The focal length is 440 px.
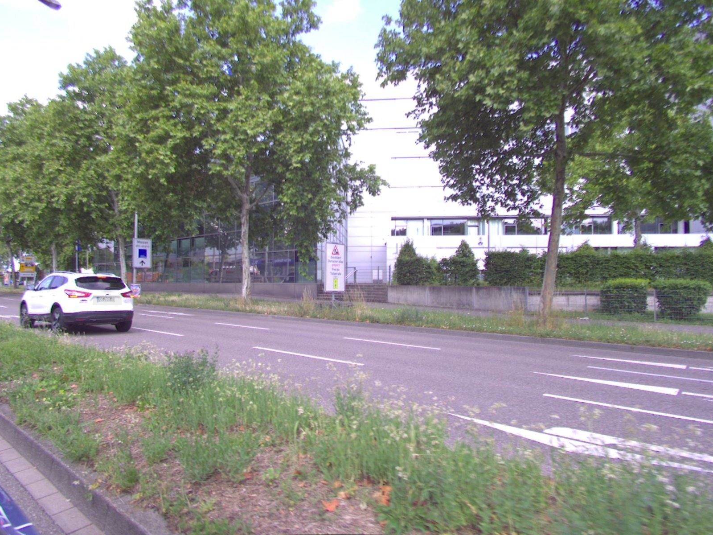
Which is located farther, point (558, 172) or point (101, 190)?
point (101, 190)

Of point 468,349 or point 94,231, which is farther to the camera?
point 94,231

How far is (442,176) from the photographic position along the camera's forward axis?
179ft

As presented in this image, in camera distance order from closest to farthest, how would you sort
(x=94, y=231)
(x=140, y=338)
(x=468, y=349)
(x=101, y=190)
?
1. (x=468, y=349)
2. (x=140, y=338)
3. (x=101, y=190)
4. (x=94, y=231)

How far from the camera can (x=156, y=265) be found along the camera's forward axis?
27904 mm

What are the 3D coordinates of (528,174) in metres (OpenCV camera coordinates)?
(5.89, -3.12, 15.49)

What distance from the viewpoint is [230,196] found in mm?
21512

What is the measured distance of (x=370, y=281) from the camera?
1738cm

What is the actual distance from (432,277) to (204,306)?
13019 mm

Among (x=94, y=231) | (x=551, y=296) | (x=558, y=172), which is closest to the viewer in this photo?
(x=558, y=172)

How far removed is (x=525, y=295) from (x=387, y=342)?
1332cm

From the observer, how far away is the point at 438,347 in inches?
421

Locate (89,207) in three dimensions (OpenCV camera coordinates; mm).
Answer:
(-17483, -3836, 28486)

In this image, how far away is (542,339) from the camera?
1158 cm

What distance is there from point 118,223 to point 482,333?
3100 centimetres

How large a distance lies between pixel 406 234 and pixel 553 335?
146ft

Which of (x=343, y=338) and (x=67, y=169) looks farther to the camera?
(x=67, y=169)

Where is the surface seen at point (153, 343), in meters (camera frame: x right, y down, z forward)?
(-4.83, 1.75, 10.39)

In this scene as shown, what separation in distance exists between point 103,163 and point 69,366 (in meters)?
27.3

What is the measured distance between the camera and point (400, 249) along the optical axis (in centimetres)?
4846

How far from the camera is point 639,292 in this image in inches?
863

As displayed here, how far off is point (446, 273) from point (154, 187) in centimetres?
1616

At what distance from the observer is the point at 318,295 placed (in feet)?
105
